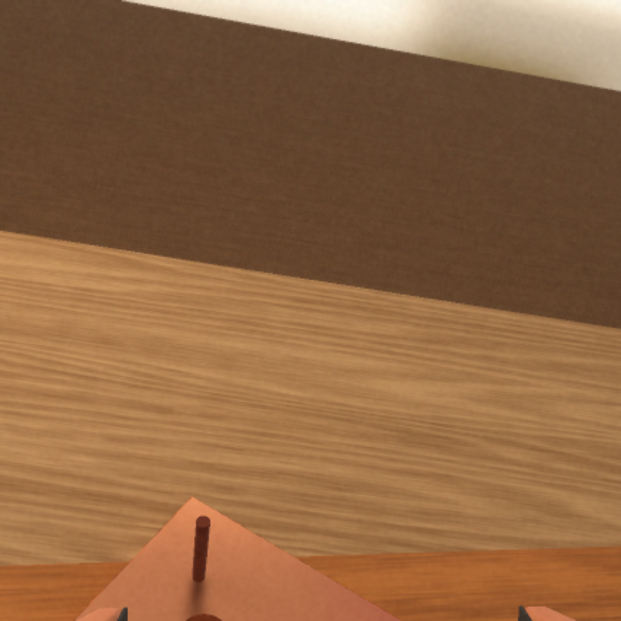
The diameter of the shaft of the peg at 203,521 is 0.005 m.
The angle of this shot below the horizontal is 34 deg.
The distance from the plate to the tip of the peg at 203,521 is 0.033 m.
